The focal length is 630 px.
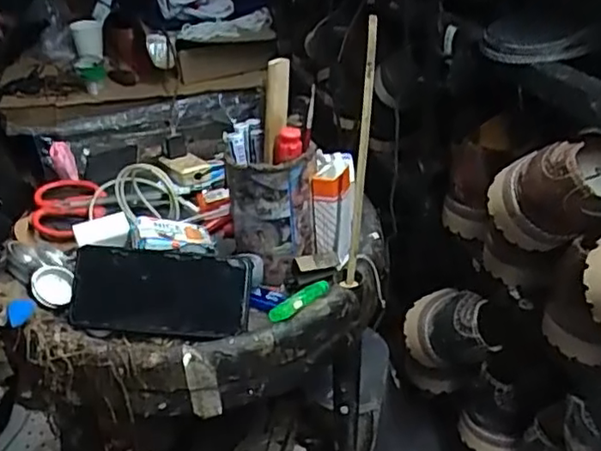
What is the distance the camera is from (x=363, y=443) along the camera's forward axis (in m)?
0.78

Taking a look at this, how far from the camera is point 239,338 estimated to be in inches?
20.94

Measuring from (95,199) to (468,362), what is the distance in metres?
0.46

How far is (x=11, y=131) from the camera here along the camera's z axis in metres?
1.28

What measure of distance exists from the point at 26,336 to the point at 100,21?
110.3 centimetres

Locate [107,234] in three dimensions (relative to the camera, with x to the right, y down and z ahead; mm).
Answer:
(-202, 9, 649)

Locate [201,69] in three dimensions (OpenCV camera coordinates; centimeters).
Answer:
(-20.4, -32.1, 128.8)

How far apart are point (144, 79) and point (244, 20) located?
241 mm

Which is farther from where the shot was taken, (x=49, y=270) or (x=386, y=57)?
(x=386, y=57)

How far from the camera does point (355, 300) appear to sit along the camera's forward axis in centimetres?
58.5

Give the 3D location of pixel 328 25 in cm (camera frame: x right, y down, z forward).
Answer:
(4.0, -29.3, 93.1)

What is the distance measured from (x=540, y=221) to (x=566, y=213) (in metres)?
0.03

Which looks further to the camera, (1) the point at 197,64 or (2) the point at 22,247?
(1) the point at 197,64

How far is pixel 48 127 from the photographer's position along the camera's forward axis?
125.9 centimetres

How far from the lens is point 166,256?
1.881ft

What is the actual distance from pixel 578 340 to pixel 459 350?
0.16m

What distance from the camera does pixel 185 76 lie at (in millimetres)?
1288

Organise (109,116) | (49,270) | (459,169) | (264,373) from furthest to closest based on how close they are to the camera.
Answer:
(109,116) → (459,169) → (49,270) → (264,373)

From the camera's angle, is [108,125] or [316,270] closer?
[316,270]

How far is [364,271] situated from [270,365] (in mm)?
131

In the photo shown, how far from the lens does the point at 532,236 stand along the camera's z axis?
1.836 ft

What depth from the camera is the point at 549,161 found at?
1.717ft

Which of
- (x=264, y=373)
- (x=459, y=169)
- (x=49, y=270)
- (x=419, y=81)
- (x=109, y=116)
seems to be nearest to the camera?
(x=264, y=373)
